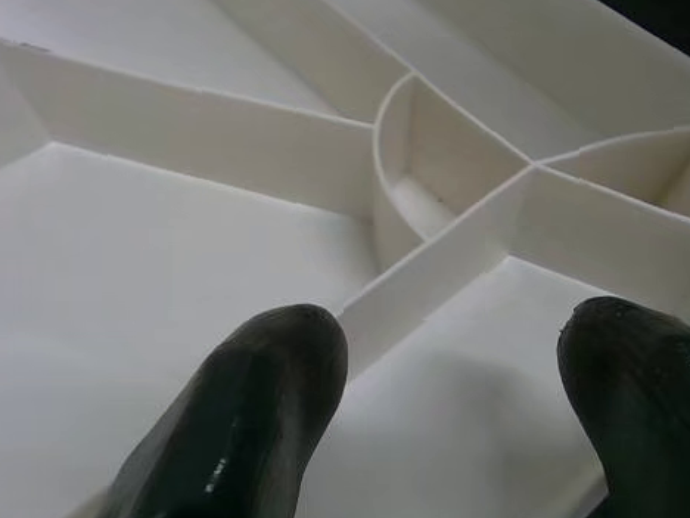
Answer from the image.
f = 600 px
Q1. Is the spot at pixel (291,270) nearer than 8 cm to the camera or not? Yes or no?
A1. no

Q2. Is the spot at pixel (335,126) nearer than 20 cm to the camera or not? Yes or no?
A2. yes

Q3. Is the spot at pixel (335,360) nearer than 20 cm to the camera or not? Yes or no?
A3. yes

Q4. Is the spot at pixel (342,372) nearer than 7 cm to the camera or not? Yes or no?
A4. no

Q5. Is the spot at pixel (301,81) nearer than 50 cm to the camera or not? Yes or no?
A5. yes

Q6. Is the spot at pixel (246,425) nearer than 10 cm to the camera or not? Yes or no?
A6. yes

